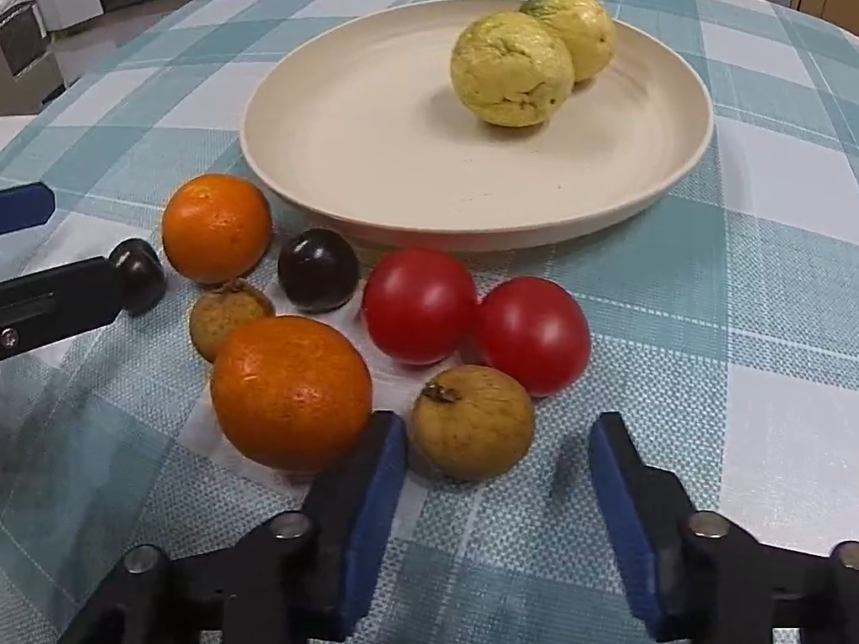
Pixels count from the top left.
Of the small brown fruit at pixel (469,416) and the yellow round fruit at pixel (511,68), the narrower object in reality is the small brown fruit.
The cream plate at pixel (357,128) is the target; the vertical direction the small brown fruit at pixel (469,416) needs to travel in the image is up.
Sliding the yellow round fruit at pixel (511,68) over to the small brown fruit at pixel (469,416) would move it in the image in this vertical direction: down.
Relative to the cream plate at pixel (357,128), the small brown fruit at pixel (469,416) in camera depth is closer.
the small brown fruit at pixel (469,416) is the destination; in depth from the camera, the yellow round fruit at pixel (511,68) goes closer
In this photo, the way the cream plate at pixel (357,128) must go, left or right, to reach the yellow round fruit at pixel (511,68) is right.
